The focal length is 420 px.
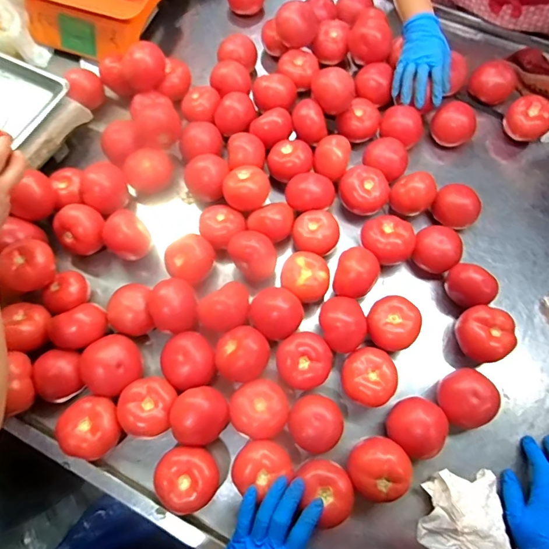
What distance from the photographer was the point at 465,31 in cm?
87.5

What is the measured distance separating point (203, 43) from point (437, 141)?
0.518 m

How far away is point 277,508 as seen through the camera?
19.74 inches

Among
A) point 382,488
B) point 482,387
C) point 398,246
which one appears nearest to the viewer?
point 382,488

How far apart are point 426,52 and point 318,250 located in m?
0.399

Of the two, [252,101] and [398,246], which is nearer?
[398,246]

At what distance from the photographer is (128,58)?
72.3cm

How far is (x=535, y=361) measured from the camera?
63.6 cm

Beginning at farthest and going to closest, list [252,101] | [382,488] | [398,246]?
[252,101], [398,246], [382,488]

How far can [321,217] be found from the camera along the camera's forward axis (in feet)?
2.217

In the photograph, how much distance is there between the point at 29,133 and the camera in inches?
26.97

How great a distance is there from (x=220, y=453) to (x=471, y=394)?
36.2 cm

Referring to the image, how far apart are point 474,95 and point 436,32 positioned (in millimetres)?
147

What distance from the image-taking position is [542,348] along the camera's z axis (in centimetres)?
64.0

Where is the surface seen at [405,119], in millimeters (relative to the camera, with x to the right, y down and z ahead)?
(229, -271, 739)

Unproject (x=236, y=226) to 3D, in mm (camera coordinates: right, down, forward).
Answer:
(-61, -77, 678)

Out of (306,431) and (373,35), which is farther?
(373,35)

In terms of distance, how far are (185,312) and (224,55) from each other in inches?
20.25

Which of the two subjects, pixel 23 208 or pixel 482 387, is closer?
pixel 482 387

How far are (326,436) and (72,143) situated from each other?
68.8 centimetres

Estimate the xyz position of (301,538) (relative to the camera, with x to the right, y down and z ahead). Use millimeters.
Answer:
(31, 308, 491)

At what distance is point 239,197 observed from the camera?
0.674 m

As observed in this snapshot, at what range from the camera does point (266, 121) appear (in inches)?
28.77
